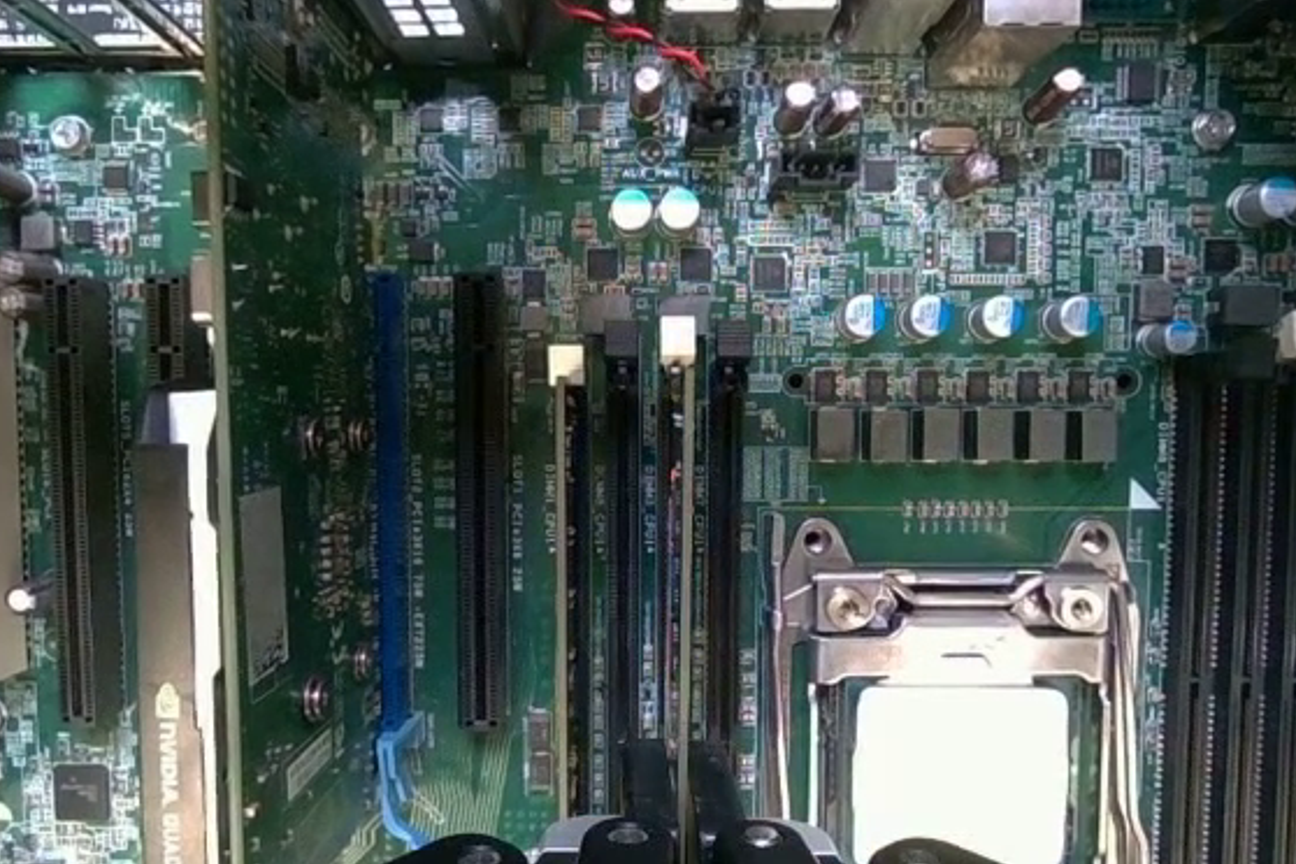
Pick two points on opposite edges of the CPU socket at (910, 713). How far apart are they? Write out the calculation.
Actual size: about 7.3 cm
Opposite edges: (772, 712), (1139, 715)
Size in pixels = sqrt((1139 - 772)^2 + (715 - 712)^2) = 367 px
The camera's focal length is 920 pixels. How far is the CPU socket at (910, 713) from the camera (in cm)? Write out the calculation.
Depth = focal length * actual size / size in pixels = 920 * 7.3 / 367 = 18.3 cm
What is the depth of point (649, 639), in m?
0.185
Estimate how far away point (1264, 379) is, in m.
0.166
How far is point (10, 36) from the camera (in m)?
0.175
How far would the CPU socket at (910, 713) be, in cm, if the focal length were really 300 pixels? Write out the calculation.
Depth = focal length * actual size / size in pixels = 300 * 7.3 / 367 = 6.0 cm
